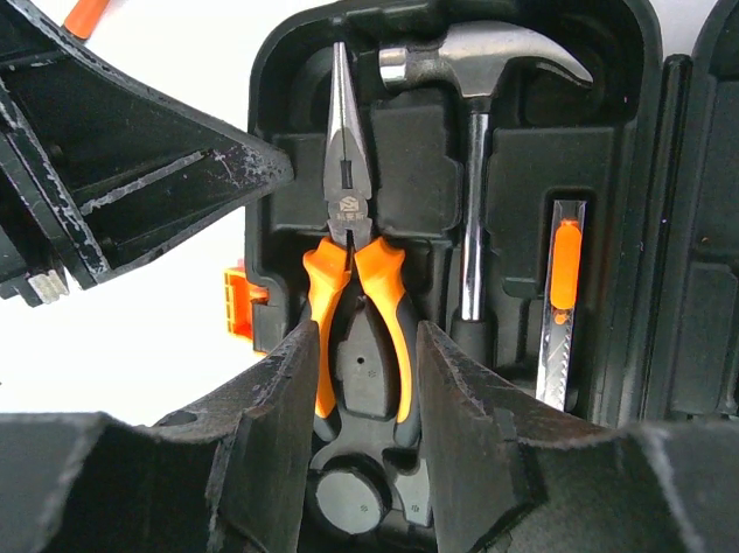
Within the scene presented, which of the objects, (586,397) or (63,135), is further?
(586,397)

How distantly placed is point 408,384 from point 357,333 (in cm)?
3.0

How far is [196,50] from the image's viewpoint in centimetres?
22.3

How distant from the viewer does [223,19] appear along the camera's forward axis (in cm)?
21.4

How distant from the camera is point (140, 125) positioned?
14.0 cm

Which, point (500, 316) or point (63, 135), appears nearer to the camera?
point (63, 135)

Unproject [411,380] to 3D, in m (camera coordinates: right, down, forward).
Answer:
(0.017, 0.042, 0.185)

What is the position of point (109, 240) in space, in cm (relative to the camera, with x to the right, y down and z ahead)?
(-8.2, -1.1, 14.4)

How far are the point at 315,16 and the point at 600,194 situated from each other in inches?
4.60

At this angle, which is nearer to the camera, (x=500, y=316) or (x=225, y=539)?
(x=225, y=539)

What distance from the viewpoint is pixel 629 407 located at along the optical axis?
151 mm

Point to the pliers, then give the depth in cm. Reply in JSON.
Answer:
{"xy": [347, 221], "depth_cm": 17.5}

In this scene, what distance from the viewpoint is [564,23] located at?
14.9cm

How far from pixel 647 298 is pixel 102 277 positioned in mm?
169

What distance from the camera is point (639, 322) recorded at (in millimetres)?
145

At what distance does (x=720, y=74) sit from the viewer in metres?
0.13

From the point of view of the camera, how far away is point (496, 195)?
158 millimetres

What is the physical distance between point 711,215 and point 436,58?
10.2 centimetres
